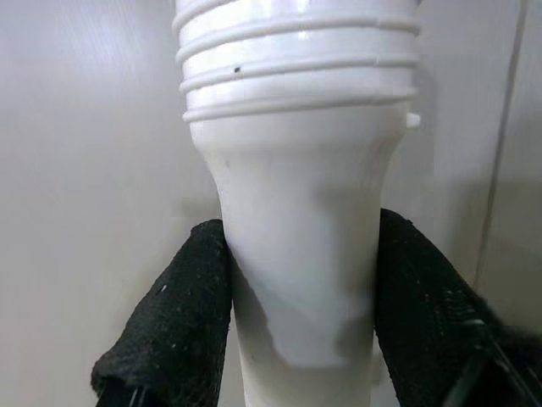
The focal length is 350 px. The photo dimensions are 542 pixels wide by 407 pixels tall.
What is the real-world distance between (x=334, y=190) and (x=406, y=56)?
0.090 feet

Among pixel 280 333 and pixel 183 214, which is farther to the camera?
pixel 183 214

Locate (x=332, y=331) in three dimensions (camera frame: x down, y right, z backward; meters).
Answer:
(0.029, 0.014, -0.079)

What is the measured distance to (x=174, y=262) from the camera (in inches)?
2.95

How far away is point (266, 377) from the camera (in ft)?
0.290

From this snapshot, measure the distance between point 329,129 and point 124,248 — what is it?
0.104m

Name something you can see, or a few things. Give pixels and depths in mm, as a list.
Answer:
- table leg (301, 212): 68 mm

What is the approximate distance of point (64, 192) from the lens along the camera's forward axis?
13.0cm

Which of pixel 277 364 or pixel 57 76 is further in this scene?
pixel 57 76

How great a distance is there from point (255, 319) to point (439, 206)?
0.082 m

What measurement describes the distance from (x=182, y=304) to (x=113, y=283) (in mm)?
90

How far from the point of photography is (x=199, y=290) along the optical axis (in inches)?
2.64

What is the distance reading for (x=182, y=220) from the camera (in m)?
0.128

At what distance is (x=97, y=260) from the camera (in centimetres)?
13.6

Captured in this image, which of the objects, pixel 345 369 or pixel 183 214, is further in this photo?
pixel 183 214

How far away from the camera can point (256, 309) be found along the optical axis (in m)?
0.081

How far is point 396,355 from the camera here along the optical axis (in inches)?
2.84

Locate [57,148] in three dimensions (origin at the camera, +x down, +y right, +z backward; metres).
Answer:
(-0.020, -0.079, -0.126)
